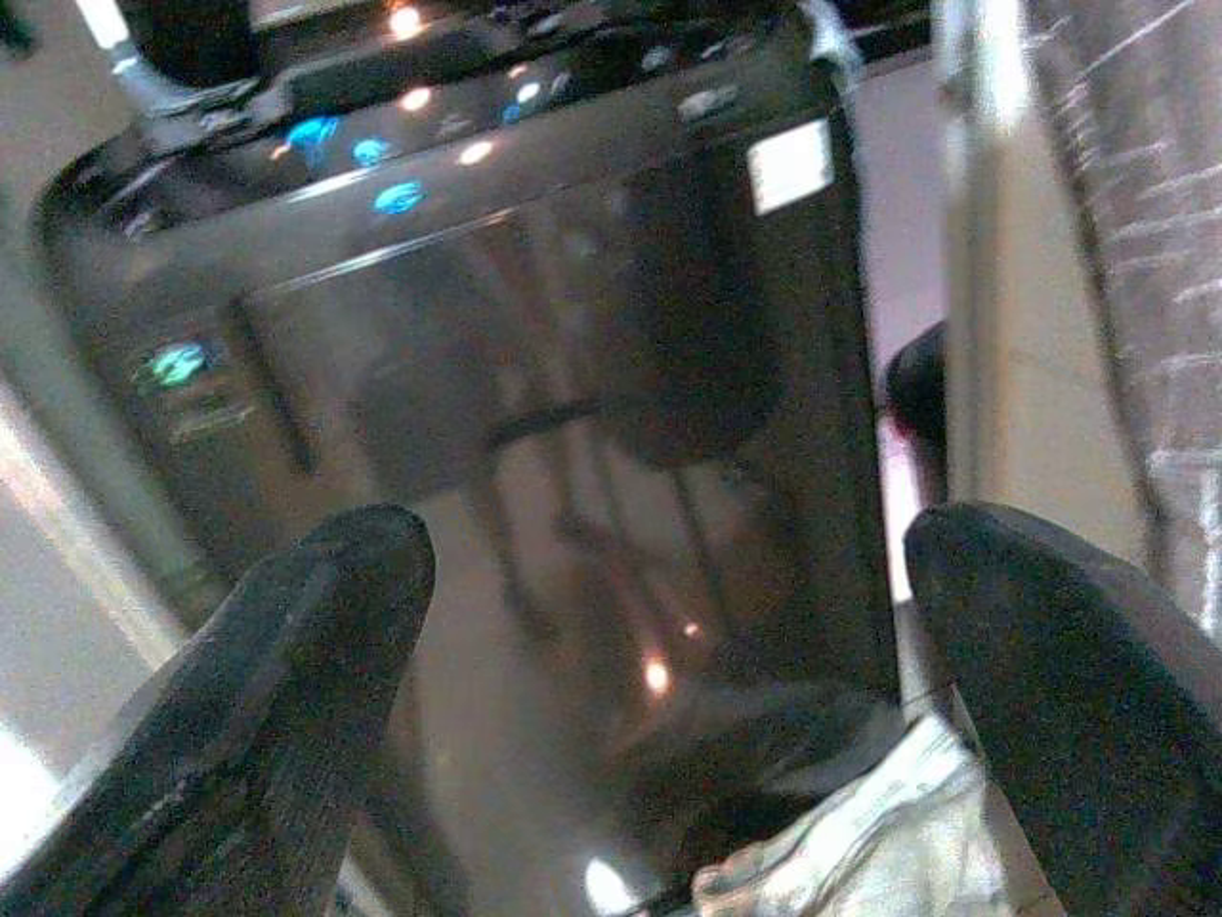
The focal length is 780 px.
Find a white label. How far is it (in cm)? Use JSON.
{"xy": [787, 163], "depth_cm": 56.5}
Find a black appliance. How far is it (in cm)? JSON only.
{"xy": [294, 258], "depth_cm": 47.9}
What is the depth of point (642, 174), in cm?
52.5
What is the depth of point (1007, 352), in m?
0.572
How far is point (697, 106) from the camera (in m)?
0.524
